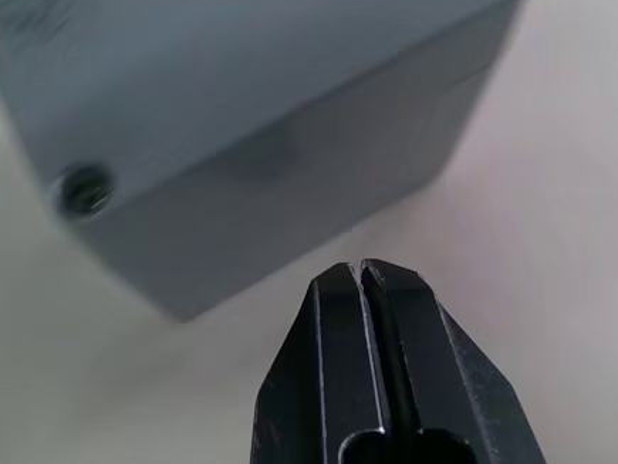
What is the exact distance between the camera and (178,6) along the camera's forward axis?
8.2 centimetres

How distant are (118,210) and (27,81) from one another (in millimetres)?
24

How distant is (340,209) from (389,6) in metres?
0.04

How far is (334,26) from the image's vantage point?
8.0cm

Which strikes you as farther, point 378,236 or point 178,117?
point 378,236

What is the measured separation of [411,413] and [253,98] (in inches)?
1.80

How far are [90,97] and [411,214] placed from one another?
2.93 inches

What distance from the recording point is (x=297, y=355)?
0.07m

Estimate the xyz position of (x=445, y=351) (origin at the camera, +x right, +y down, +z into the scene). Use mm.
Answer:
(17, 15, 67)

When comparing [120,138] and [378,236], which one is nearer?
[120,138]

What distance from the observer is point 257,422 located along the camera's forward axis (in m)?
0.07

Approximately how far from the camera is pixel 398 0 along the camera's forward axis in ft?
0.27

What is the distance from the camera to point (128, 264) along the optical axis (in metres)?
0.09

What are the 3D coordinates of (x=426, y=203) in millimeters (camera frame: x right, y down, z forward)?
(27, -6, 127)

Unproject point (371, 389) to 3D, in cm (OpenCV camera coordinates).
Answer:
(0.7, 1.8, 6.3)

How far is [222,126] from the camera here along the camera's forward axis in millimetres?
76

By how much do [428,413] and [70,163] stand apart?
2.17 inches

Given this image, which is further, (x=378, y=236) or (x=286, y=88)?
(x=378, y=236)

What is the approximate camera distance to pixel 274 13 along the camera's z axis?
81 mm

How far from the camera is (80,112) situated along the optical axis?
77 millimetres
